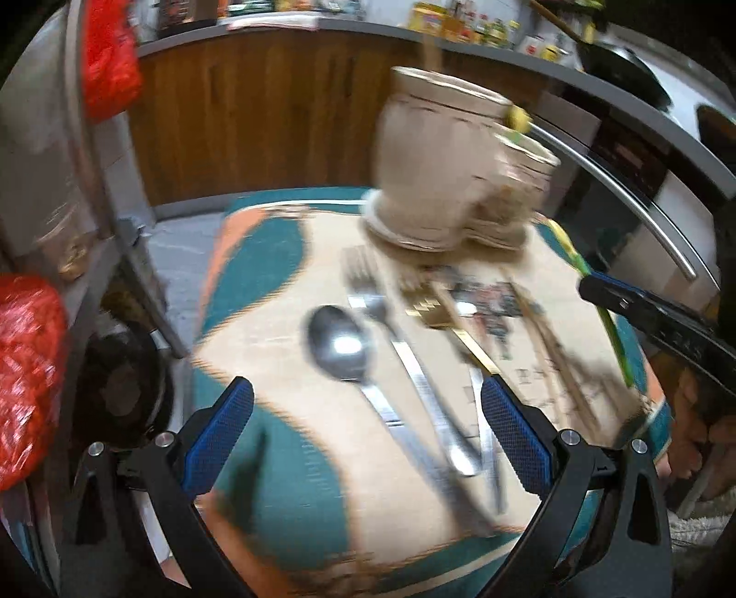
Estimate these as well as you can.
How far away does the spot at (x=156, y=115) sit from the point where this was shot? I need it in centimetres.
62.8 centimetres.
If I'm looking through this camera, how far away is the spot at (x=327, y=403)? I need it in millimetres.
155 millimetres.
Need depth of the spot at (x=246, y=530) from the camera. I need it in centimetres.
9.8 centimetres.
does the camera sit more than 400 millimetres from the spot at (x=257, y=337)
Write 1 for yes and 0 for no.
0
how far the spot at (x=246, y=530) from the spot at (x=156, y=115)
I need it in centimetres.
116.1 centimetres.
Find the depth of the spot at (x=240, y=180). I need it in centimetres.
96.7 centimetres.
